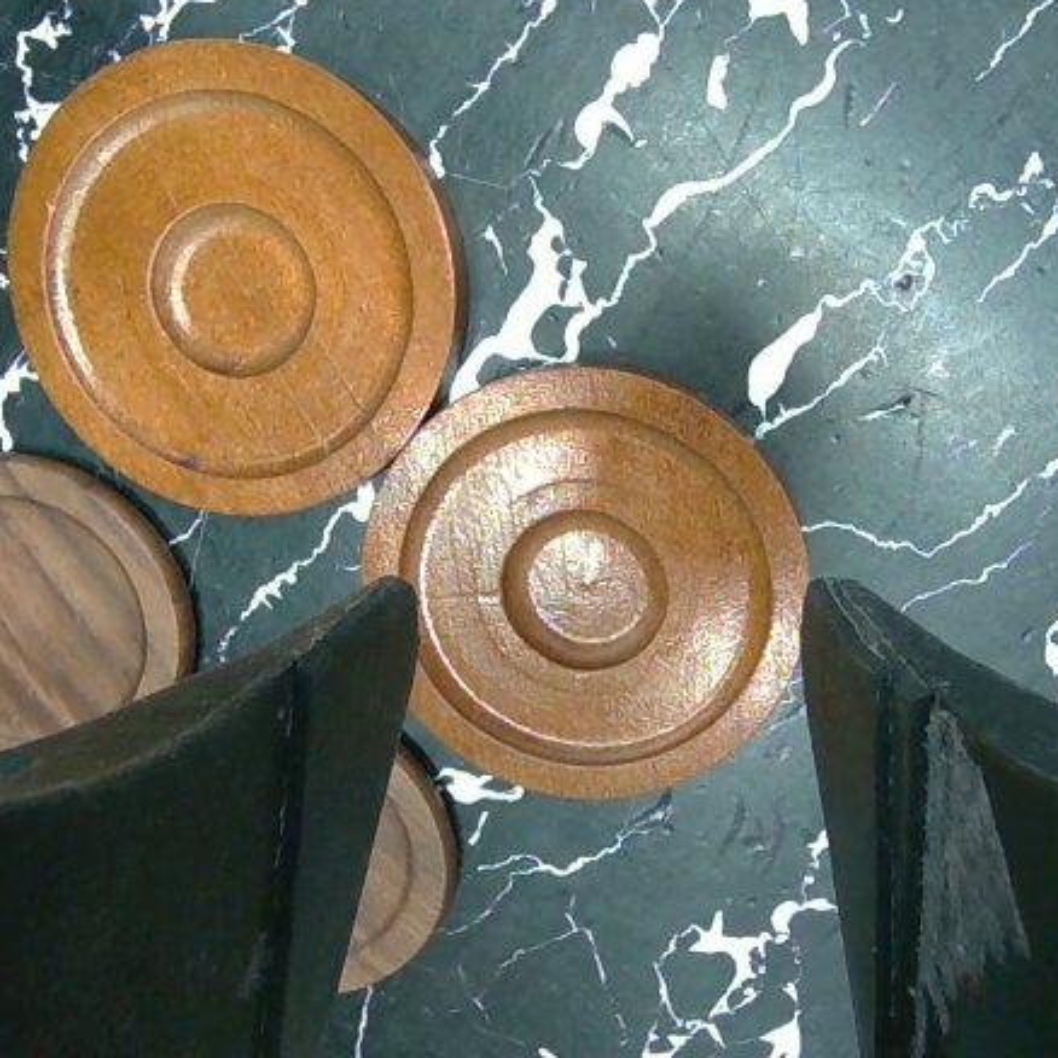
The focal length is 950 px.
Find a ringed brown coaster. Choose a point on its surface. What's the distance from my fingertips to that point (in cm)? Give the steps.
Where the fingertips would meet: at (607, 594), depth ≈ 14.9 cm
Ringed brown coaster: at (595, 539), depth ≈ 23.1 cm
Forward = object depth - fingertip depth = 23.1 - 14.9 = 8.2 cm
Right of the fingertips ≈ -0.7 cm
Down from the fingertips ≈ -0.4 cm
Distance = √(forward² + right² + down²) = √(8.2² + (-0.7)² + (-0.4)²) = 8.2 cm
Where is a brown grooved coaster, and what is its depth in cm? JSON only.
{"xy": [411, 870], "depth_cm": 25.3}
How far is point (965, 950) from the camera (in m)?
0.078
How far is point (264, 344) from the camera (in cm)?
23.0
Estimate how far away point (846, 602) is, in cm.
12.7
